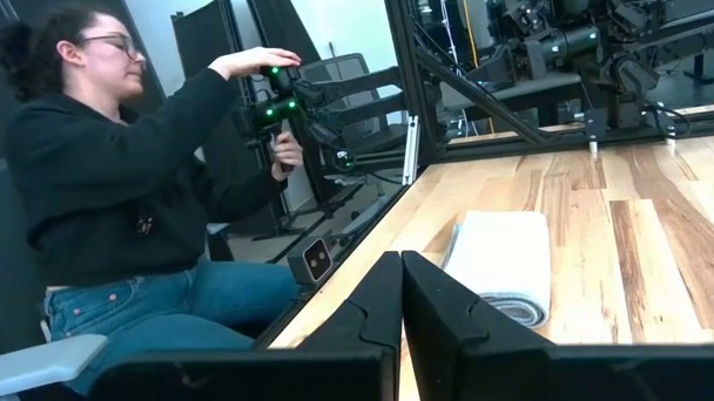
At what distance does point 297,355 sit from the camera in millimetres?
35

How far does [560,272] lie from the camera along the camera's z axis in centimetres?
36.2

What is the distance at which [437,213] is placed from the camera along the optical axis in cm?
56.0

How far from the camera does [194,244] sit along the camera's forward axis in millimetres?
762

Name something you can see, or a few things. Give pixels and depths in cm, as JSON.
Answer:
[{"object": "person", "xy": [128, 188], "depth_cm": 63.5}]

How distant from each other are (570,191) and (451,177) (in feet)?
0.715

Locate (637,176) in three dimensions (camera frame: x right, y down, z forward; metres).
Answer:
(0.379, -0.033, 0.505)

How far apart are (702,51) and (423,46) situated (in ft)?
1.469

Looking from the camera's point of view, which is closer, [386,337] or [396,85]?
[386,337]

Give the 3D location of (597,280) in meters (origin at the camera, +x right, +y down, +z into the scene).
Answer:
(0.215, 0.072, 0.336)

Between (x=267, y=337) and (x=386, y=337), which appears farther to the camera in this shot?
(x=267, y=337)

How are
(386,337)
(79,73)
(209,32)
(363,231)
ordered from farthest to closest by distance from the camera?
(209,32) → (79,73) → (363,231) → (386,337)

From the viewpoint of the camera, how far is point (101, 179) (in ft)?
2.009

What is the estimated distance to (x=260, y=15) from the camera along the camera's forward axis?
7.746 ft

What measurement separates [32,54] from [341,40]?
2594 mm

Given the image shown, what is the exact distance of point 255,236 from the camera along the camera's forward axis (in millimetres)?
2931

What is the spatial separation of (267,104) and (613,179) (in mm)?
627

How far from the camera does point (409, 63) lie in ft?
2.474
